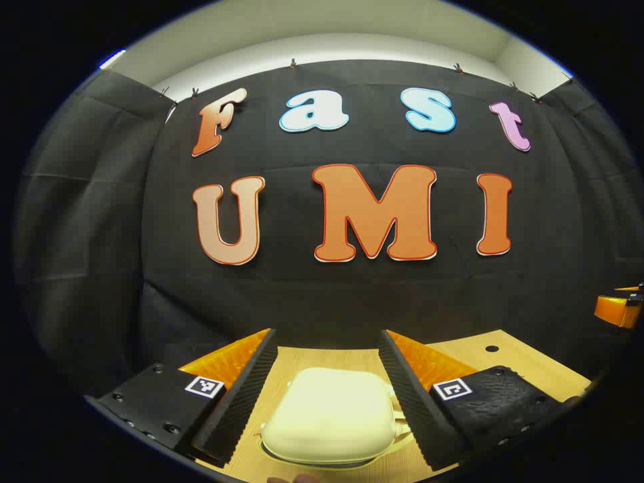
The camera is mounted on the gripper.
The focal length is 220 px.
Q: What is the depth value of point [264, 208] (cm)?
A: 68.4
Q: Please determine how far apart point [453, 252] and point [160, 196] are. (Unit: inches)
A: 47.5
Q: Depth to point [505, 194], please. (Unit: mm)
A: 545
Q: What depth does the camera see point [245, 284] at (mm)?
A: 728
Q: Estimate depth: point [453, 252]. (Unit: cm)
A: 62.1
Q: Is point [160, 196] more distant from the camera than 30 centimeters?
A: yes
